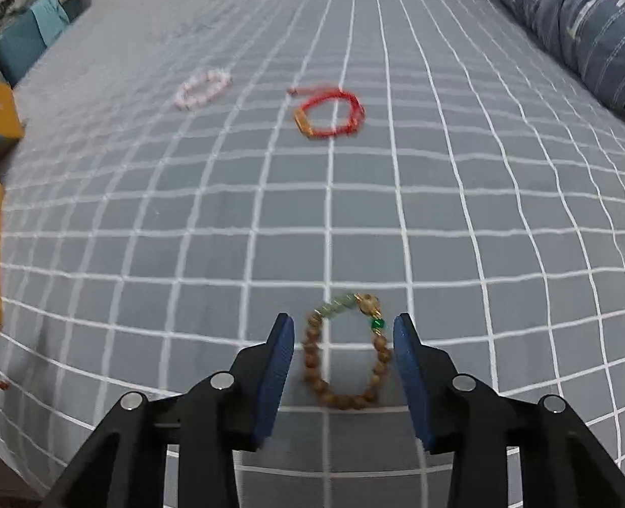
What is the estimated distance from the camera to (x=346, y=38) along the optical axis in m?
0.367

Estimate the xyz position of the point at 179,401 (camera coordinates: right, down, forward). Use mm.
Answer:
(-37, 40, 73)

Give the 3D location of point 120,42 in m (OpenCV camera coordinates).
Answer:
(-0.473, -0.485, 0.502)

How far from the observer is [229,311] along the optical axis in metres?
0.181

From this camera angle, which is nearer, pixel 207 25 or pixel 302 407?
pixel 302 407

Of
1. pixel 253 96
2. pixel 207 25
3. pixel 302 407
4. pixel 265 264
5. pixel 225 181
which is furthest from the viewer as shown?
pixel 207 25

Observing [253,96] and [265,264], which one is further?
[253,96]

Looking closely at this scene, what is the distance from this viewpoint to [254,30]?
411 mm

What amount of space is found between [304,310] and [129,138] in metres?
0.268

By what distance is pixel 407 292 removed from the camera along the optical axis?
179 mm

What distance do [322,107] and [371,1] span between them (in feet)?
1.429

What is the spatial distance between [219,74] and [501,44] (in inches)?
17.93

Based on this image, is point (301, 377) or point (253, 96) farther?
point (253, 96)

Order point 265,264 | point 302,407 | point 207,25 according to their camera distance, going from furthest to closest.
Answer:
point 207,25 → point 265,264 → point 302,407

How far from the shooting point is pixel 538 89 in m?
0.283

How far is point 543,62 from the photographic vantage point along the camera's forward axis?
34.4 centimetres

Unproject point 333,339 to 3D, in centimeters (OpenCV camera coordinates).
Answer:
(1.1, 4.8, 16.9)

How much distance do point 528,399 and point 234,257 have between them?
0.670 feet

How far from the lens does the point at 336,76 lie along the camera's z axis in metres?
0.301

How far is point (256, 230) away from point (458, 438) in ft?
0.571

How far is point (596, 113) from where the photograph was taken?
255 mm

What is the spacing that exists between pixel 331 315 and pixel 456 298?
0.252ft

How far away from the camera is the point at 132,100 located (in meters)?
0.327
